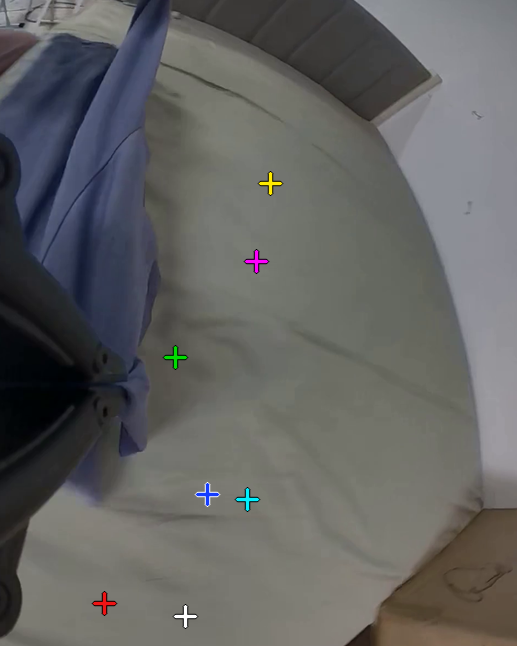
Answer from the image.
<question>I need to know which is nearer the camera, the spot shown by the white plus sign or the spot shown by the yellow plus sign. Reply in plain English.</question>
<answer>The spot shown by the white plus sign sits closer.</answer>
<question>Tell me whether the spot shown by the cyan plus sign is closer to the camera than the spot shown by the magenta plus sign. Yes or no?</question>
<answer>Yes.</answer>
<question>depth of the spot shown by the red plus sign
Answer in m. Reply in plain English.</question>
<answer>Somewhere near 0.156 metres.</answer>
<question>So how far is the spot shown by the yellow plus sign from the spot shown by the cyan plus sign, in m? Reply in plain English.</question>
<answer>0.434 metres or so.</answer>
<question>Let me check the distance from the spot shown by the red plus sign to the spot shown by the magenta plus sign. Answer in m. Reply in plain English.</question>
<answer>About 0.388 metres, straight-line.</answer>
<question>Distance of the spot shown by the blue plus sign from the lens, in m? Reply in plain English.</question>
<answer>That's 0.244 metres.</answer>
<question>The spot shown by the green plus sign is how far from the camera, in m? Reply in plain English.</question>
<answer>It's about 0.275 metres away.</answer>
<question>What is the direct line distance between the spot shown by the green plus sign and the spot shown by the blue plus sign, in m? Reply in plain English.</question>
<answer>Close to 0.129 metres.</answer>
